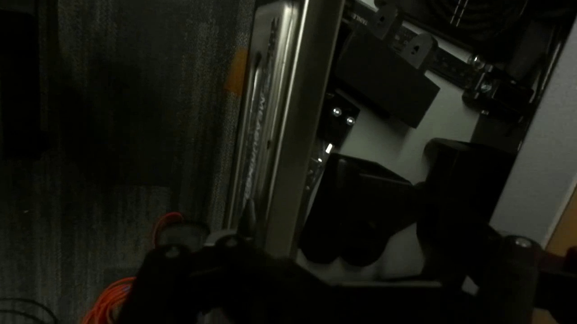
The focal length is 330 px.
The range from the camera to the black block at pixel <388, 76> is 0.225 m.
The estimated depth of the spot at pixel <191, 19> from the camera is 0.910 m.
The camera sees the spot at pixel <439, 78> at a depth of 0.254 m.
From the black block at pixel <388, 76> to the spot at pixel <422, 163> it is 0.090 m.
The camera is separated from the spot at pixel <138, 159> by 0.991 m.
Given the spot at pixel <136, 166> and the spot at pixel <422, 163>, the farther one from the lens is the spot at pixel <136, 166>.
